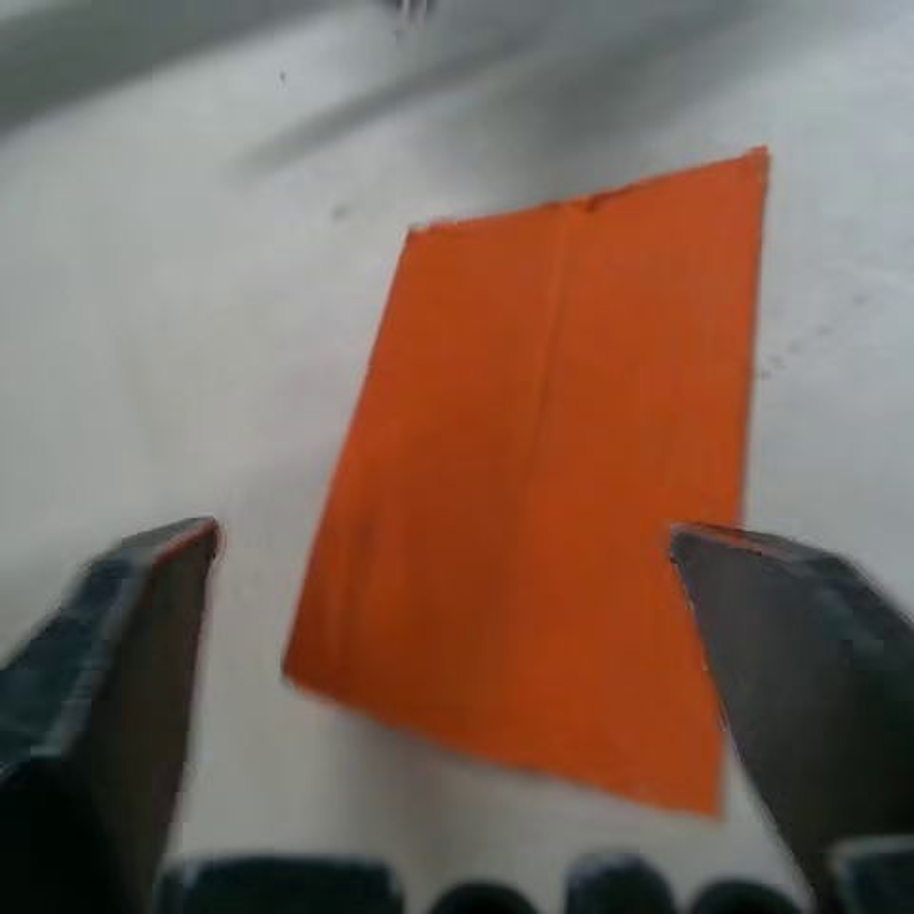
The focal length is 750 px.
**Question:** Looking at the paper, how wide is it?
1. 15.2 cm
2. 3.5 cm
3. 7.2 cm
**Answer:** 3.

